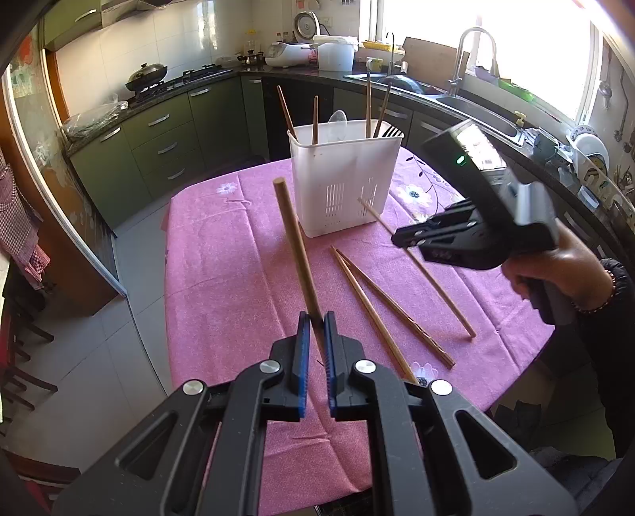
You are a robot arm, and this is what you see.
d(the sink near column 480, row 111, the white slotted utensil holder near column 344, row 178) - 41.8 in
distance between the wooden chopstick near column 295, row 242 and the pink tablecloth near column 222, row 270 - 10.4 in
measured depth of the wooden chopstick near column 295, row 242 - 4.1 in
